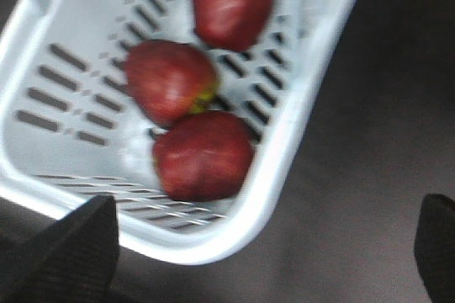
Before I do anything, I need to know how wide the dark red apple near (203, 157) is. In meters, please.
0.075 meters
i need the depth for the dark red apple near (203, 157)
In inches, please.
12.1 inches
